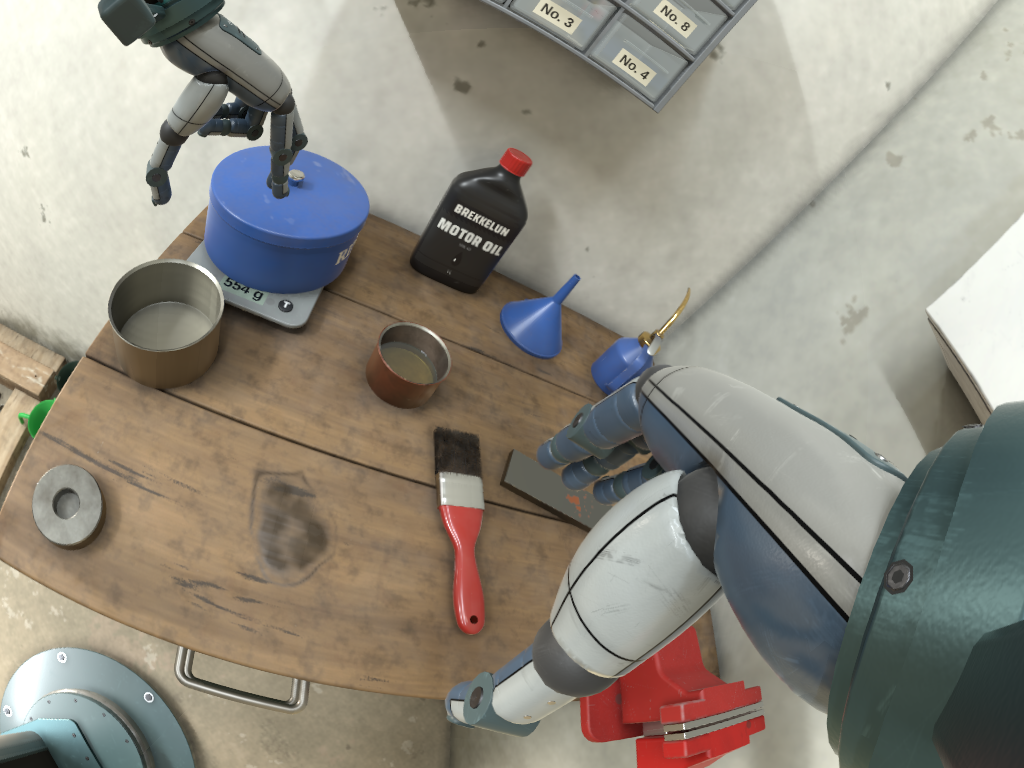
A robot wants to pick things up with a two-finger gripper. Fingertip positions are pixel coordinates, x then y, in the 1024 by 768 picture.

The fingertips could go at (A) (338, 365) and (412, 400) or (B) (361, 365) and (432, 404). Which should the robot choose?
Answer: B

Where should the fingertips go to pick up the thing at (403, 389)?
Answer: [[361, 365], [431, 406]]

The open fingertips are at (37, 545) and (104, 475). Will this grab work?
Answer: Yes

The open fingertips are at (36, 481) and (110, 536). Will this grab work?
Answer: Yes

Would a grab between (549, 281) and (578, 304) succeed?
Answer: Yes

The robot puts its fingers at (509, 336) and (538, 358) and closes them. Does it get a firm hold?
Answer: No

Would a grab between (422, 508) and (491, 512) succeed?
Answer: Yes

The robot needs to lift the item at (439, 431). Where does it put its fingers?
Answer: [[429, 522], [486, 530]]

